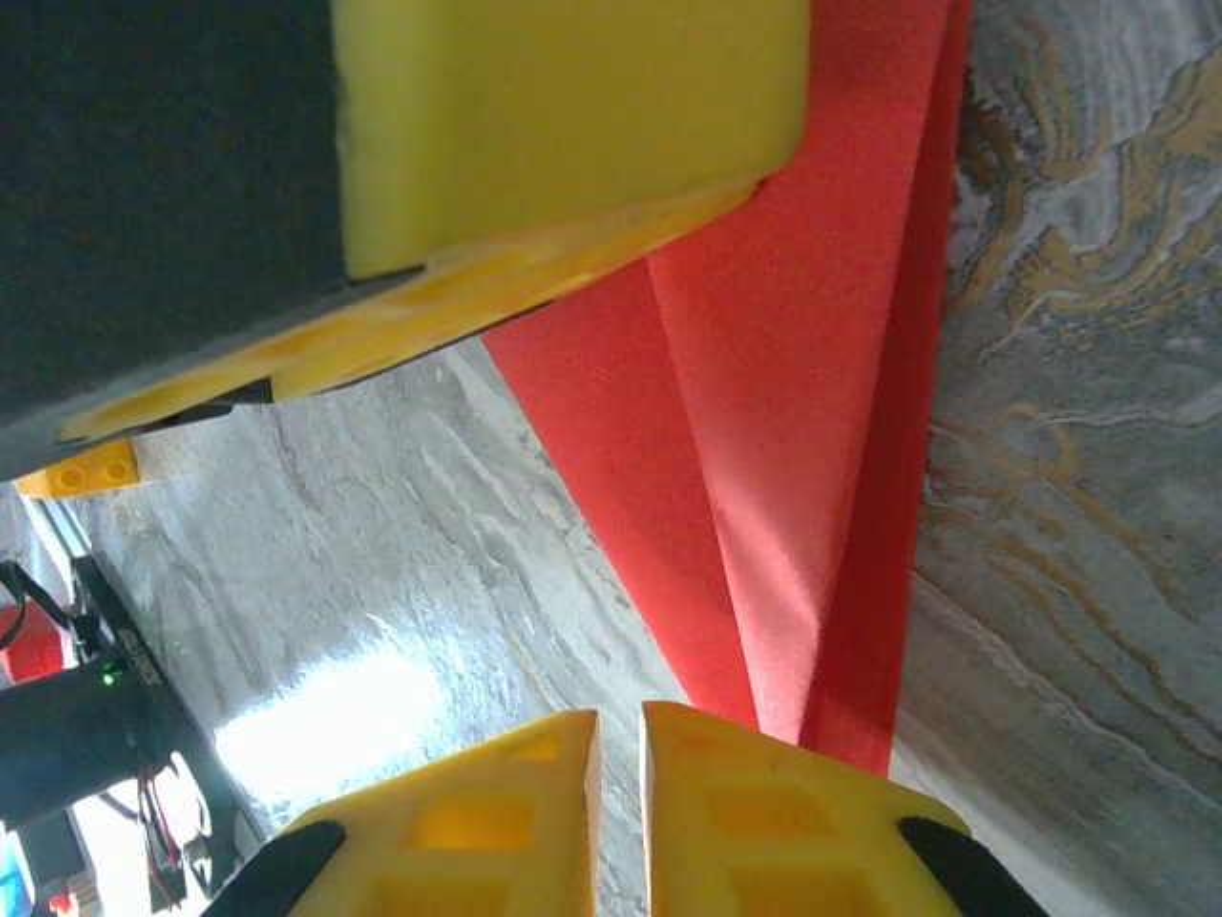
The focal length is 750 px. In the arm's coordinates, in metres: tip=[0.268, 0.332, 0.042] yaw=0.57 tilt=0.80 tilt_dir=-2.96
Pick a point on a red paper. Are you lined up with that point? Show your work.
Red paper: at (722, 400)
Where the gripper would land if lowered vertically: (734, 675)
Error right in the picture ~ 0.000 m
Error up in the picture ~ 0.041 m
Picture right, in the arm's axes = (cos(yaw), sin(yaw)) = (cos(0.57), sin(0.57)) = (0.842, 0.540)
Picture up, in the arm's axes = (-sin(yaw), cos(yaw)) = (-0.540, 0.842)
Move = error right * picture right + error up * picture up = 0.000 * (0.842, 0.540) + 0.041 * (-0.540, 0.842) = (-0.022, 0.035) m
New position = tip + move = (0.268, 0.332) + (-0.022, 0.035) = (0.246, 0.367) m
Length of the move = sqrt((-0.022)**2 + 0.035**2) = 0.041 m
Lined up (within 0.02 m)? 0.041 >= 0.02, so no
